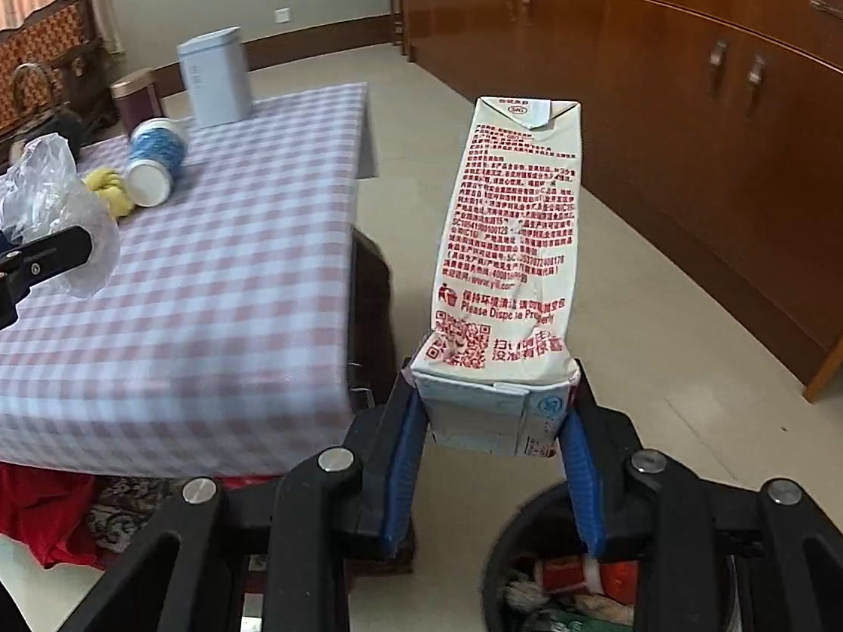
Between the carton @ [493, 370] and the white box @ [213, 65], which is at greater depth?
white box
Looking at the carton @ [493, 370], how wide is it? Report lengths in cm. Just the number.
3.3
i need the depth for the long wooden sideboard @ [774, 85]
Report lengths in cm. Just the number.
63.1
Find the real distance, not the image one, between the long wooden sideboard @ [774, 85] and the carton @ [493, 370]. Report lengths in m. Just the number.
0.779
